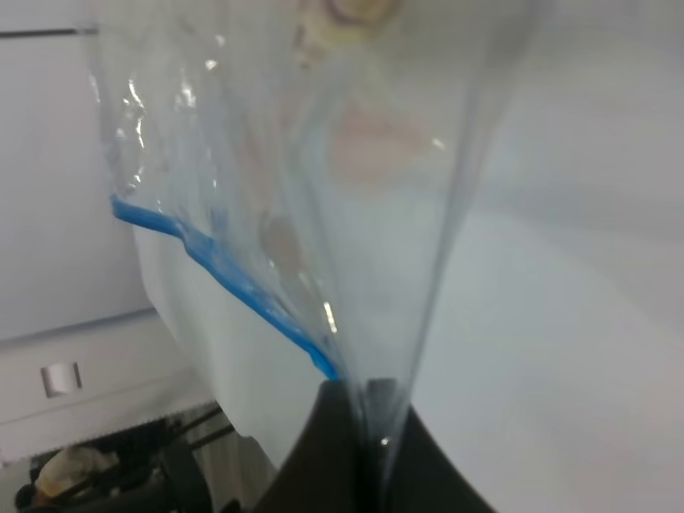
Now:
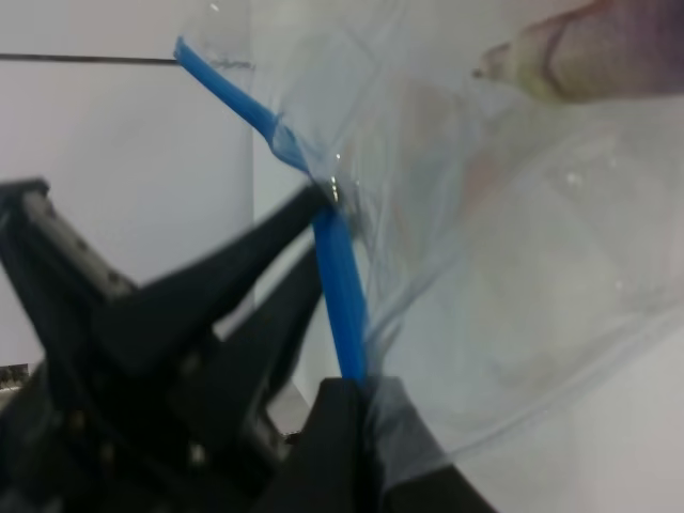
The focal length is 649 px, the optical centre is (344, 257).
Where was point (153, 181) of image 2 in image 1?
[14, 161]
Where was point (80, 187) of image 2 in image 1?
out of view
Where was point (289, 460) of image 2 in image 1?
on the gripper
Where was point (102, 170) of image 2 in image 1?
out of view
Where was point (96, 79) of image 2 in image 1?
out of view
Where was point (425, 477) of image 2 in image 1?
on the gripper
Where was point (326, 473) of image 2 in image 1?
on the gripper
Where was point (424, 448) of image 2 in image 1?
on the gripper
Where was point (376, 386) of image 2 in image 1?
on the gripper
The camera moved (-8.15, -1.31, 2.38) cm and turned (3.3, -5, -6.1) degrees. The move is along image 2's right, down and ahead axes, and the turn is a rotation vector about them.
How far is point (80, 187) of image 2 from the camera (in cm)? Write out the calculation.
Same point in image 1: out of view, so can't triangulate
Depth by eye ~ 80.2 cm
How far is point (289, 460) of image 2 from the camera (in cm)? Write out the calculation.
Same point in image 1: it moves with the camera, so can't triangulate
Depth by eye ~ 8.9 cm
